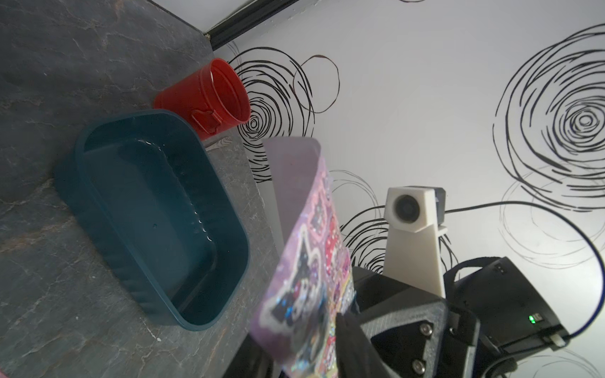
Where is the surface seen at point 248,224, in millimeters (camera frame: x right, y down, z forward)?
(-118, 74, 524)

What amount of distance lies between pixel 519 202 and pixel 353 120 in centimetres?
38.4

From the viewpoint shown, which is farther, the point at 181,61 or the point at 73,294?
the point at 181,61

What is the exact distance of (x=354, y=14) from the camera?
1.719ft

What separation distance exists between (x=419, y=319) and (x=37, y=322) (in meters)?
0.30

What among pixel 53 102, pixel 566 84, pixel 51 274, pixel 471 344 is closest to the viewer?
pixel 471 344

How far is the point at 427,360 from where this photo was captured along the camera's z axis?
0.489 ft

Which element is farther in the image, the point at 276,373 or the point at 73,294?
the point at 73,294

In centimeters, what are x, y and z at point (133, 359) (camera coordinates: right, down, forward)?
(-18.4, 17.4, 26.1)

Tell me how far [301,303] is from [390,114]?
0.53 metres

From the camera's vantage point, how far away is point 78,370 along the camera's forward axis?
0.716 feet

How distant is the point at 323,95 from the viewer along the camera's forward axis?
573 millimetres

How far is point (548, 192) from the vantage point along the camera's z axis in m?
0.48

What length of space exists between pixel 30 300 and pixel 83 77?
9.14 inches

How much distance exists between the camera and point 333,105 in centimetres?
56.9

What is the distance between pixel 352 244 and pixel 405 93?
35.6cm

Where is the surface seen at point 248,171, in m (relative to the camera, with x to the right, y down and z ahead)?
(-0.131, -0.039, 0.580)

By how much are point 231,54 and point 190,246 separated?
48.8cm

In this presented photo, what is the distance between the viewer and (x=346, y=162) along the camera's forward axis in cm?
58.3

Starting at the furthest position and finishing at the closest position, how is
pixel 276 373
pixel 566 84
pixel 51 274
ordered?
pixel 566 84, pixel 51 274, pixel 276 373

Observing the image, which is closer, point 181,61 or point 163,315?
point 163,315

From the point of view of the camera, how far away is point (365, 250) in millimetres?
605

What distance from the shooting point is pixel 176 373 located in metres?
0.30
